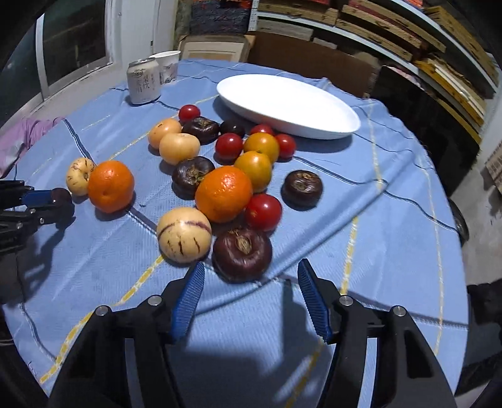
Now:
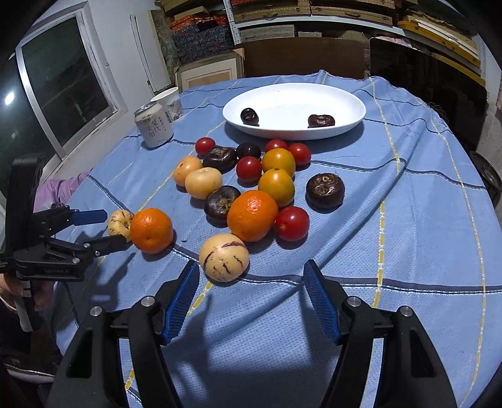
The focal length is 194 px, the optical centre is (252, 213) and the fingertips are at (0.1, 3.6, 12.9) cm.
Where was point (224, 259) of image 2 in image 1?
[181, 237]
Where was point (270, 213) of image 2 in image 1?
[245, 195]
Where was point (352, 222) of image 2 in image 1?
[326, 227]
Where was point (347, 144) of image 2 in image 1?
[333, 151]
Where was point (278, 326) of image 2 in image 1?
[242, 322]
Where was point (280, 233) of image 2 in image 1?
[249, 219]
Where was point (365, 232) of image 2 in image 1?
[336, 240]
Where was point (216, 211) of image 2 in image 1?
[183, 180]
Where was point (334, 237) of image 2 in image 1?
[306, 237]
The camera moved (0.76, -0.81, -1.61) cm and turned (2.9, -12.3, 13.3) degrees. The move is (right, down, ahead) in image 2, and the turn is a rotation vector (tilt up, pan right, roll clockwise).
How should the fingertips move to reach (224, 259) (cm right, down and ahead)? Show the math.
In image 1: (181, 237)
Lens distortion: too large to triangulate
Estimated depth ~ 14.0 cm
Right of the camera = (x - centre x) * depth / focal length = (224 - 252) * 14.0 / 194 = -2.0 cm
Down from the camera = (y - centre y) * depth / focal length = (259 - 213) * 14.0 / 194 = 3.3 cm
From the fingertips = (right, down, depth) - fingertips = (-2.0, 3.3, 14.0) - (0.1, 3.6, 12.9) = (-2.1, -0.3, 1.1) cm
Between the fingers? maybe
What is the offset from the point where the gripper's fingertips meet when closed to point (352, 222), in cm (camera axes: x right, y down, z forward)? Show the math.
In image 1: (326, 227)
Lens distortion: too large to triangulate
Estimated depth ~ 15.5 cm
Right of the camera ~ 8.9 cm
Down from the camera ~ 0.8 cm
From the fingertips = (right, down, depth) - fingertips = (8.9, 0.8, 15.5) - (0.1, 3.6, 12.9) = (8.8, -2.8, 2.6) cm
Between the fingers? no
